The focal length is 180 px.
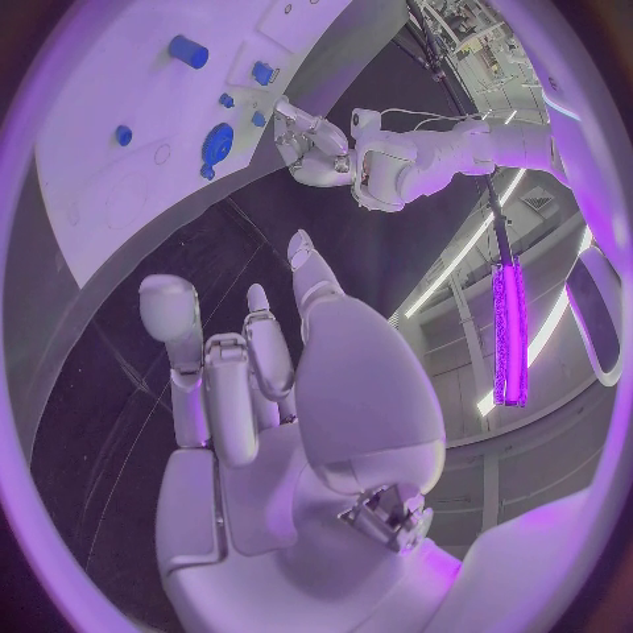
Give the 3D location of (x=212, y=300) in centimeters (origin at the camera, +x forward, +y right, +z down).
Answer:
(76.7, -46.1, -6.0)

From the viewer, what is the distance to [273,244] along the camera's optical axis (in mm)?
1080

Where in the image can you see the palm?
(265, 487)

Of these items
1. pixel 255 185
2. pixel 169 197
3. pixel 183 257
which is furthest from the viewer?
pixel 255 185

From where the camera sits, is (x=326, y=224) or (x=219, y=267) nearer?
(x=219, y=267)

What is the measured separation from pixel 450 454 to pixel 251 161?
2136 millimetres

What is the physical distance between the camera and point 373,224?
1.016 m

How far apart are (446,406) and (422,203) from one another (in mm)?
2442

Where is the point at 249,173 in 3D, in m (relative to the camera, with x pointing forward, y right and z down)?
(0.412, -0.166, -0.313)

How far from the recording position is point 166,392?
545mm

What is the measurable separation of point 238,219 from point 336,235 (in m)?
0.604

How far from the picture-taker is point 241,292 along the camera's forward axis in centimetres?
88.2

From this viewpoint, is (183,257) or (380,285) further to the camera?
(380,285)

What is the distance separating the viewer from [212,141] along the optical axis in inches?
7.40

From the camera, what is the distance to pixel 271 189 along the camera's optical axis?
90.7 centimetres

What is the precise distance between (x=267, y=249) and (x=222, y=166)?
796 mm

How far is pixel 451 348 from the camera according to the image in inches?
90.36

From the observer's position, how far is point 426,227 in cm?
100.3
